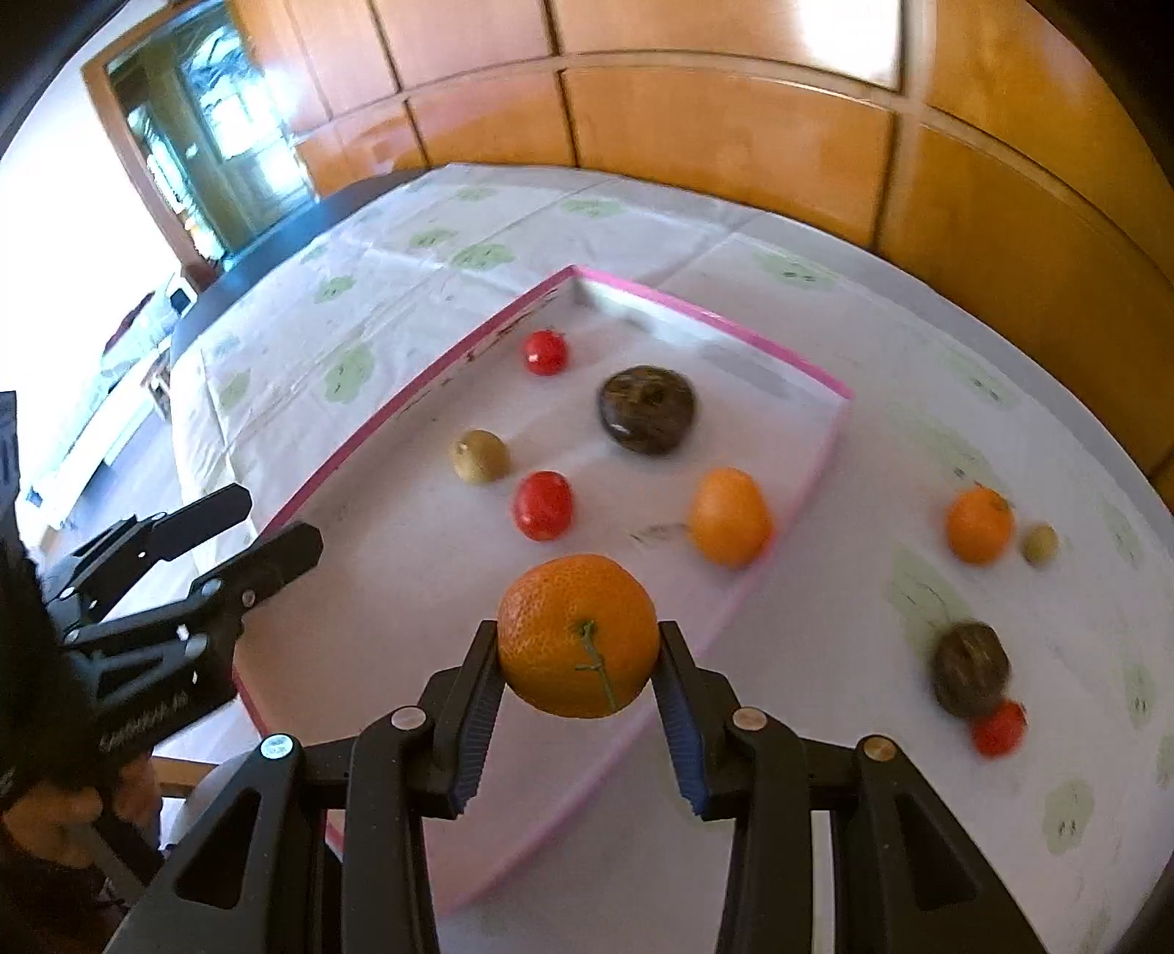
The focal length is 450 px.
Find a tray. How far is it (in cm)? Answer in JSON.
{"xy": [800, 375], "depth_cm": 20.3}
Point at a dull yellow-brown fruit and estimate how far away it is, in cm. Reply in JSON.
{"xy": [481, 456], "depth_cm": 19.9}
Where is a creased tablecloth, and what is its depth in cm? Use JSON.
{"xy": [844, 309], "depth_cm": 25.6}
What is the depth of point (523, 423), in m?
0.23
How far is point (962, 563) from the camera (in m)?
0.17
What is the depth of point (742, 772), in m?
0.07
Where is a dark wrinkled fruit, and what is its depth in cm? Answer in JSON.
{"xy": [646, 409], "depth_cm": 19.7}
